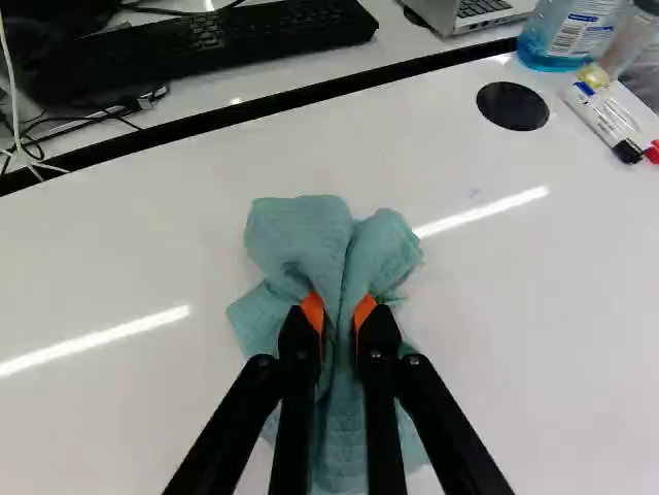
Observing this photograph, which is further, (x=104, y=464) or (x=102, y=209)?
(x=102, y=209)

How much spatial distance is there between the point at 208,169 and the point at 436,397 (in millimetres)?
296

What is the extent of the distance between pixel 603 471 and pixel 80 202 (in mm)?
524

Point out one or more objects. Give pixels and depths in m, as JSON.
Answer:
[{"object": "green towel", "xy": [299, 237], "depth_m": 0.148}, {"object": "black keyboard", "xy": [227, 42], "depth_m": 0.302}]

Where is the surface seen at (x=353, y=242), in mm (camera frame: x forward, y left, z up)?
(149, -9, 9)

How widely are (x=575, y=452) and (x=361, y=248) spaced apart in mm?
219

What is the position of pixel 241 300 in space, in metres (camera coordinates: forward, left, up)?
(0.189, 0.075, -0.033)

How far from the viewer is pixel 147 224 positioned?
0.805ft

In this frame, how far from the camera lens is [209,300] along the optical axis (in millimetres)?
215

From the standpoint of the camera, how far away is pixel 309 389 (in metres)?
0.110

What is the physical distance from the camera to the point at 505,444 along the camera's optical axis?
0.571 ft

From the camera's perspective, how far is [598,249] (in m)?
0.233

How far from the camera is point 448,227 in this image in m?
0.243

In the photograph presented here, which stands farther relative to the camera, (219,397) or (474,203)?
(474,203)

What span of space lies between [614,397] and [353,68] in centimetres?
43.9

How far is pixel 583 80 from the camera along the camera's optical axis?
0.321 metres

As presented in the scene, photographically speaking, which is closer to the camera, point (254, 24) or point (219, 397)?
point (219, 397)

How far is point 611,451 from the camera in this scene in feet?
0.560
